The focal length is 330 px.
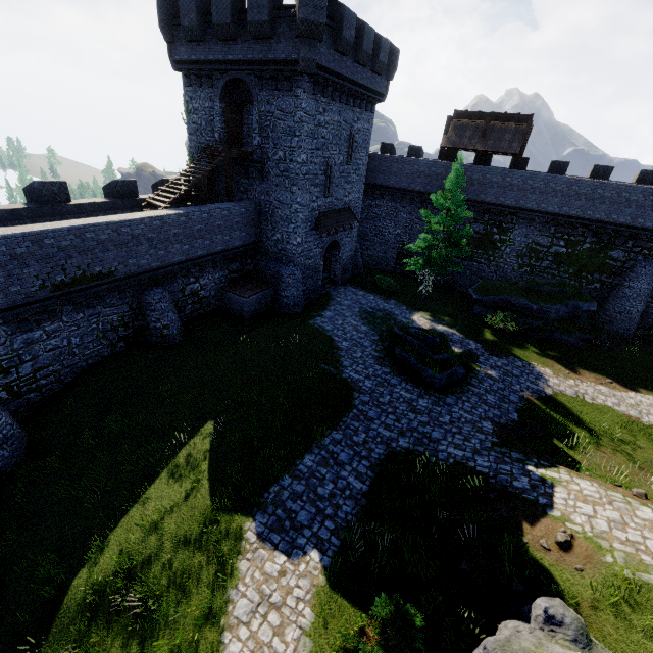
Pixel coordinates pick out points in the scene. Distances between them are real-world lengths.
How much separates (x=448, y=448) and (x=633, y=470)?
7699mm

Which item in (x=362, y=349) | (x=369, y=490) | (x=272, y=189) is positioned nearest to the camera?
(x=369, y=490)

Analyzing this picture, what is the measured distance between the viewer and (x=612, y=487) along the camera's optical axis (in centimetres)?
1017

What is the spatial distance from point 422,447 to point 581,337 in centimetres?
1789

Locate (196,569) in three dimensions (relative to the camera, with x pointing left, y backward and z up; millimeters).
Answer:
(3682, -9242, -6888)

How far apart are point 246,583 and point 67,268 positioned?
44.1ft

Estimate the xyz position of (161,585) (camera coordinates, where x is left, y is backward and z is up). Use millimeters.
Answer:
(4558, -9031, -7154)

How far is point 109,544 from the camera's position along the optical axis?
10.0m

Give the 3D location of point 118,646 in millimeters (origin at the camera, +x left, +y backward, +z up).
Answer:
(5246, -8250, -8082)

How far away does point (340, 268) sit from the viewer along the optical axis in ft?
93.3

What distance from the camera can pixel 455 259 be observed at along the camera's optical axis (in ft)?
100

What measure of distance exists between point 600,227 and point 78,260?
33036 mm

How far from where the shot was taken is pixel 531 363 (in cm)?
2014

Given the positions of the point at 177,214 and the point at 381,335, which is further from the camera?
the point at 381,335

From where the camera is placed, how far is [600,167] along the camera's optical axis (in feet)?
85.0

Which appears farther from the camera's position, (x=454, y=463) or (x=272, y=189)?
(x=272, y=189)

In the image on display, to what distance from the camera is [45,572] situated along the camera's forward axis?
947 cm

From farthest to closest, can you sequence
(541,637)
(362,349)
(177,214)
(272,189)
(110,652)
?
(272,189), (362,349), (177,214), (110,652), (541,637)

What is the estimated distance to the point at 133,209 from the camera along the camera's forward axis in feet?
61.9

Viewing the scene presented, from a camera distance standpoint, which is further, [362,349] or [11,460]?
[362,349]

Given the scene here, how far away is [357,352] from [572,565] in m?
12.7

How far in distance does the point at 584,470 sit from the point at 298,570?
11338 millimetres

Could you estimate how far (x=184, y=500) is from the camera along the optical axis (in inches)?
427
